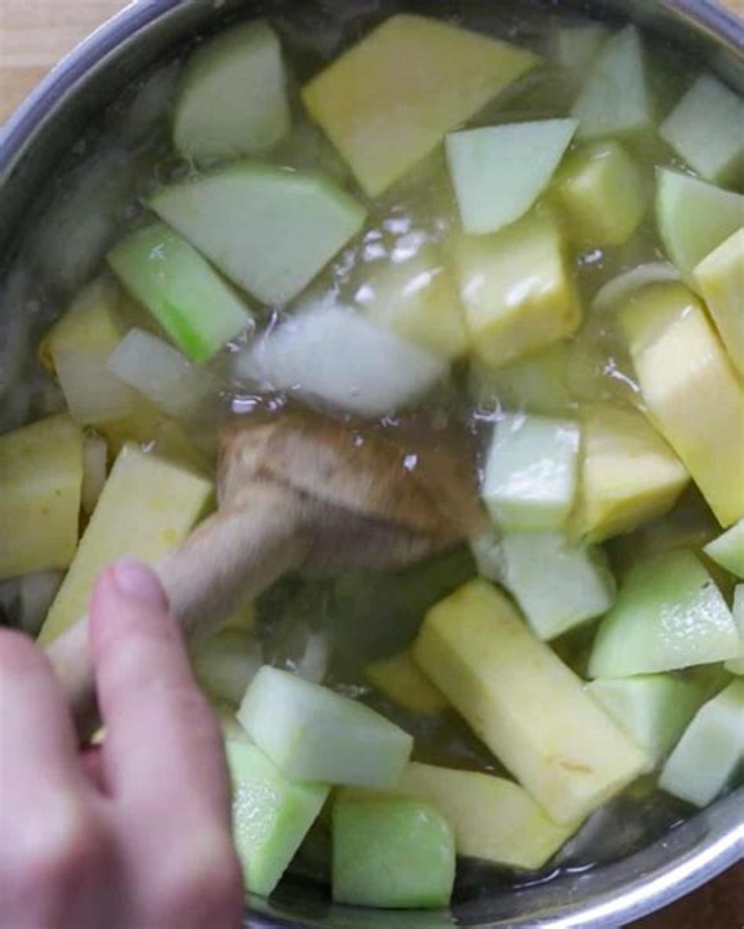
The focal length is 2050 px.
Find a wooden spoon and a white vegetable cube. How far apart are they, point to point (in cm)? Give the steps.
Wooden spoon: pixel (300, 521), depth ≈ 59.7 cm
White vegetable cube: pixel (344, 361), depth ≈ 63.3 cm
Gap in the image plane ≈ 5.0 cm
Depth gap = 63.3 - 59.7 = 3.6 cm
Straight-line distance = √(gap in the image plane² + depth gap²) = √(5.0² + 3.6²) = 6.2 cm
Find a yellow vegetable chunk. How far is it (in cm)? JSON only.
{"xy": [525, 703], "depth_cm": 62.7}
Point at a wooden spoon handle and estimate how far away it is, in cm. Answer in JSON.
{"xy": [203, 581], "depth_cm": 55.4}
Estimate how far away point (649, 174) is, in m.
0.631
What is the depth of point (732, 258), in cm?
60.5
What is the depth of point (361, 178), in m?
0.630
